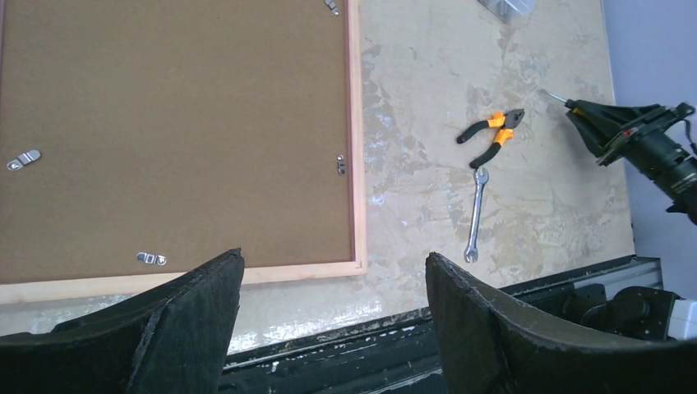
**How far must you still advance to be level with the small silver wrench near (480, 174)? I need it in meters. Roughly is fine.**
0.28 meters

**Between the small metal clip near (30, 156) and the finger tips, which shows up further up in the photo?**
the small metal clip near (30, 156)

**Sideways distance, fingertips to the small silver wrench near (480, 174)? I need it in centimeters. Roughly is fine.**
right 19 centimeters

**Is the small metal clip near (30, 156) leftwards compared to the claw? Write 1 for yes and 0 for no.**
1

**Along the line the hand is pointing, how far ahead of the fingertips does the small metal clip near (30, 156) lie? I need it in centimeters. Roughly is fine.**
13 centimeters

